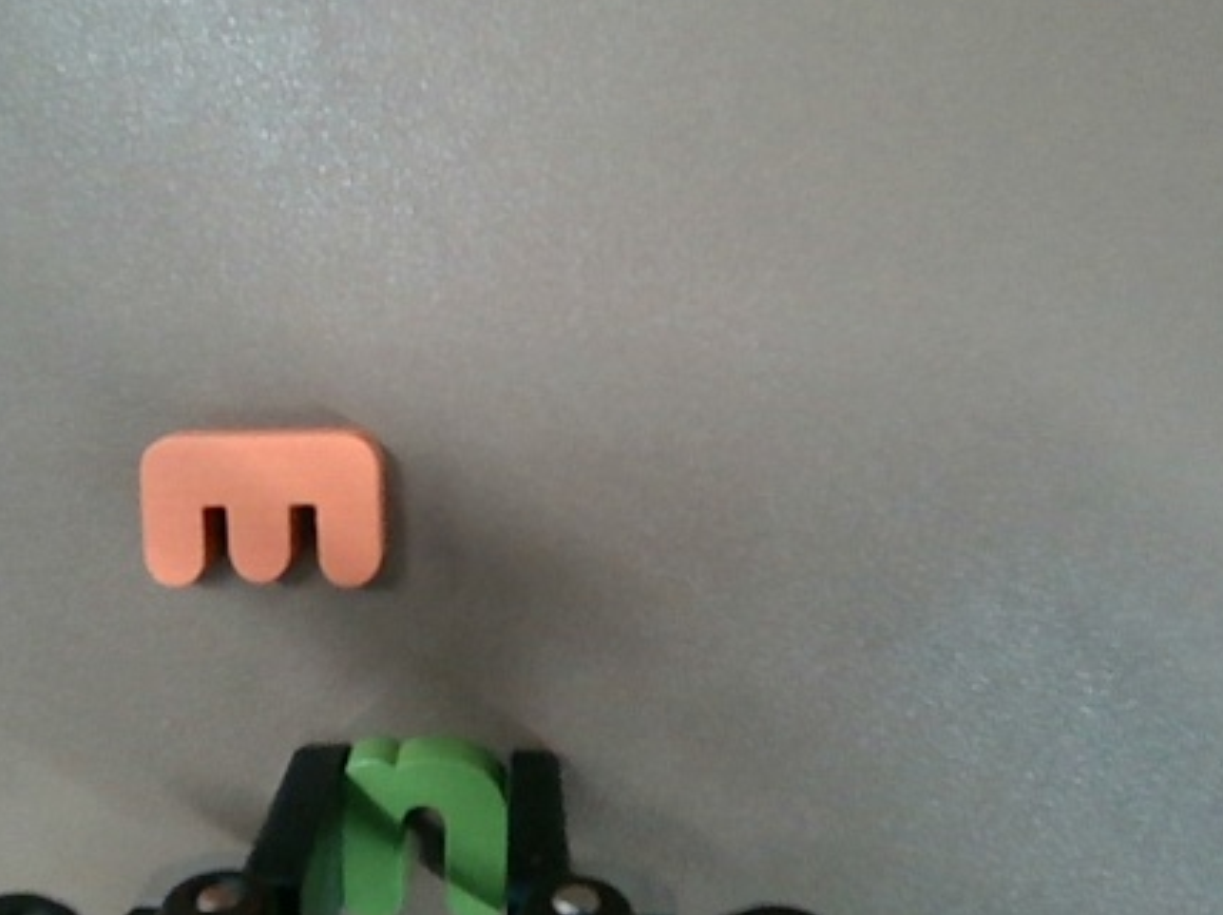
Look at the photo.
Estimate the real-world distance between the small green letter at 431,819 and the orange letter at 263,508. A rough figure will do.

About 0.05 metres, straight-line.

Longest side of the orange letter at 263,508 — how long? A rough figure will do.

About 0.03 metres.

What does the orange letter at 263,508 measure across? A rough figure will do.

My estimate is 0.02 metres.

